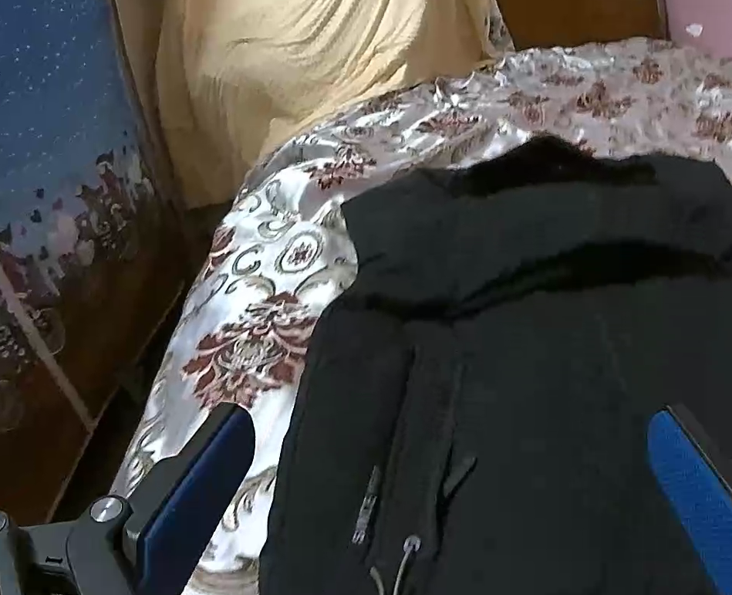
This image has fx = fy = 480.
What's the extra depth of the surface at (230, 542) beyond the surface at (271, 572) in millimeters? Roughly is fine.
59
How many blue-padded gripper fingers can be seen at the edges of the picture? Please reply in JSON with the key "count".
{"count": 2}
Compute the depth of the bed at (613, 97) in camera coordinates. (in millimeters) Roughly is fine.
912
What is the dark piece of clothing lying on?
A bed with a floral cover
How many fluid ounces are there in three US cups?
Three US cups equal 24 US fluid ounces.
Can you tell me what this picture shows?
A dark garment with a zip lies spread out on a shiny floral cover, with a gripper's two blue-padded fingers reaching in from the lower part of the view and a pale yellow cloth behind.
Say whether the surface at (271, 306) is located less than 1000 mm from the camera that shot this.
Yep
